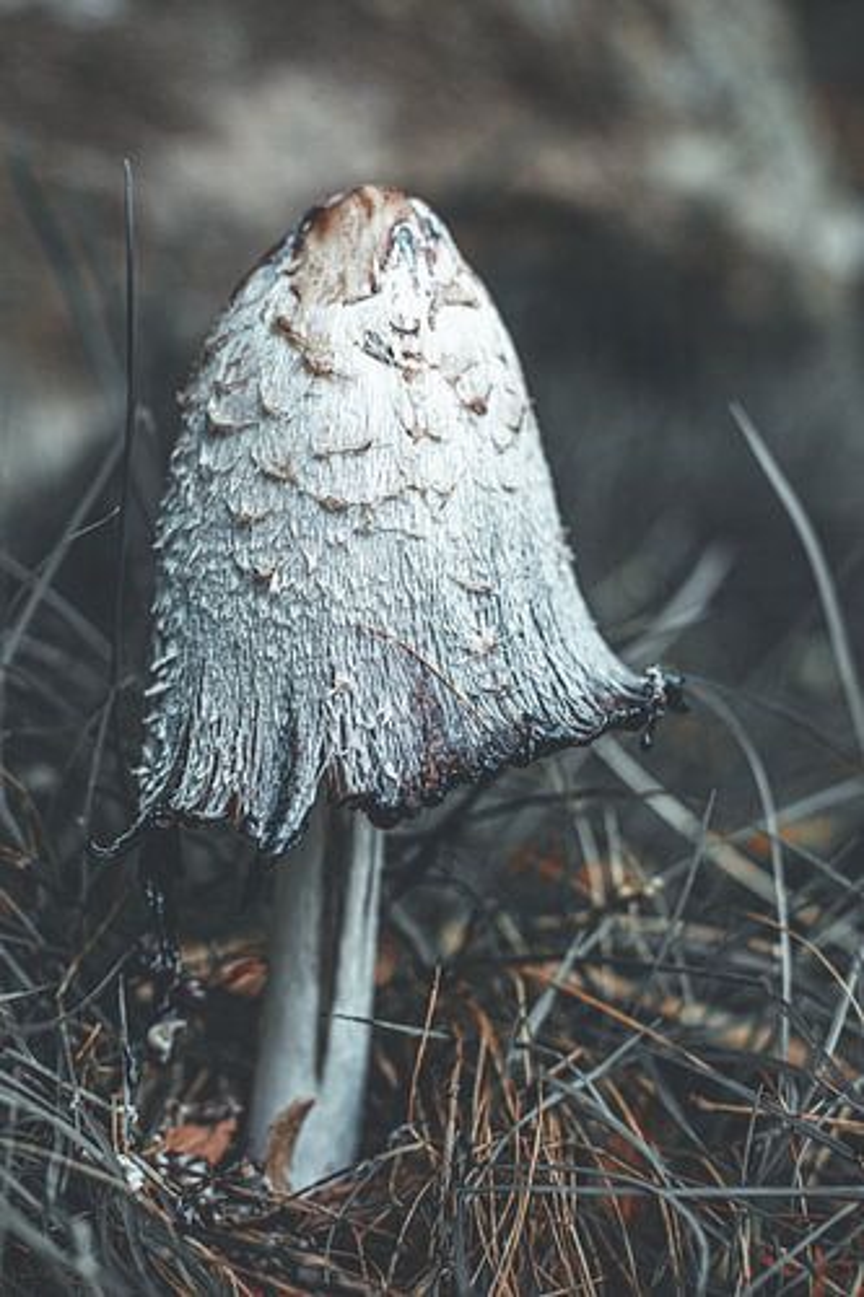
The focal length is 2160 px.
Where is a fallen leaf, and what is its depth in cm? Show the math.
Pixel: (284, 1142)
Opposite edges: (273, 1186), (297, 1101)
Size in pixels = √((297 - 273)² + (1186 - 1101)²) = 88 px
Physical size ≈ 1.2 cm
Distance from the camera = focal length × physical size / size in pixels = 2160 × 1.2 / 88 = 29.5 cm
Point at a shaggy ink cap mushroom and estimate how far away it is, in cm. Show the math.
Pixel: (367, 548)
Opposite edges: (361, 808), (367, 185)
Size in pixels = √((367 - 361)² + (808 - 185)²) = 623 px
Physical size ≈ 7.3 cm
Distance from the camera = focal length × physical size / size in pixels = 2160 × 7.3 / 623 = 25.3 cm
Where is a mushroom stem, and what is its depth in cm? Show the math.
Pixel: (323, 992)
Opposite edges: (297, 1189), (333, 810)
Size in pixels = √((333 - 297)² + (1189 - 810)²) = 381 px
Physical size ≈ 5.0 cm
Distance from the camera = focal length × physical size / size in pixels = 2160 × 5.0 / 381 = 28.3 cm
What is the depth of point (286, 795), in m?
0.25
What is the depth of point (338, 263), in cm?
25.7
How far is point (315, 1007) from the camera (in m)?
0.29
